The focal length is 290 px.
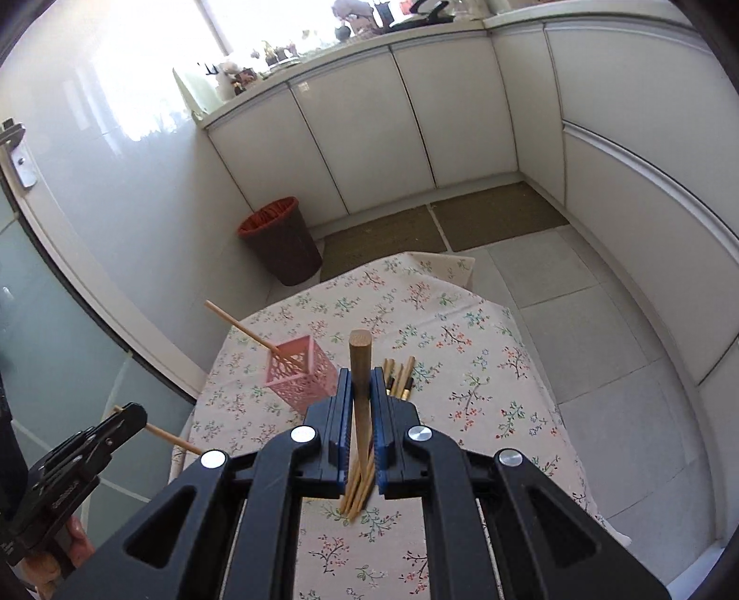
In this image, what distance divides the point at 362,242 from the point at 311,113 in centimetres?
57.5

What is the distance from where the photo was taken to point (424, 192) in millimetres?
1190

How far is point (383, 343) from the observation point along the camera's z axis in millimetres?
471

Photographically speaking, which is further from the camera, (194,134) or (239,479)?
(194,134)

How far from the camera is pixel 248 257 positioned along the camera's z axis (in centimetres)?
109.7

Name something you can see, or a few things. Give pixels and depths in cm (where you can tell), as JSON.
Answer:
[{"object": "brown bin", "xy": [282, 239], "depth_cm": 101.1}, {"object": "glass door", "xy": [45, 326]}, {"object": "pink perforated basket", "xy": [297, 376]}]

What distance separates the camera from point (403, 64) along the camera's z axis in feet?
2.602

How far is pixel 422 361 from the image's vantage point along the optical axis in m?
0.421

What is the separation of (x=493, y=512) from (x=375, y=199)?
1.253 m

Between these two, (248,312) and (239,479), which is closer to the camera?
(239,479)

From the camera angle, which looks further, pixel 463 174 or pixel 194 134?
pixel 463 174

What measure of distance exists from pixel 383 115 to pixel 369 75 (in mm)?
172

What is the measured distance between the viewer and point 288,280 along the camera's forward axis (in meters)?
1.159

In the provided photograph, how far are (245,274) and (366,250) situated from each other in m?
0.489

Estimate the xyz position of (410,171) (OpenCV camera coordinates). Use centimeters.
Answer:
(17.3, -53.2, 111.5)

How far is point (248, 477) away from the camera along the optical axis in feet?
0.202

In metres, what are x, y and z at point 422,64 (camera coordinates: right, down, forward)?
(0.200, -0.865, 0.791)

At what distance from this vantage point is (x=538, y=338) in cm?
64.0
